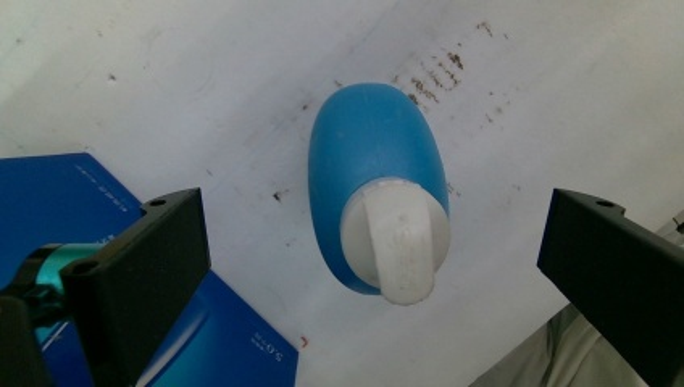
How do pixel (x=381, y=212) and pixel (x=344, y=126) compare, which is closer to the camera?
Pixel (x=381, y=212).
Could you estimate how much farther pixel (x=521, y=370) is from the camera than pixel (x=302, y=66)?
Approximately 11.9 cm.
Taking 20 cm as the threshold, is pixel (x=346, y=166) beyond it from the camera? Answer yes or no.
No.
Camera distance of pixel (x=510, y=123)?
Approximately 28.6 cm.
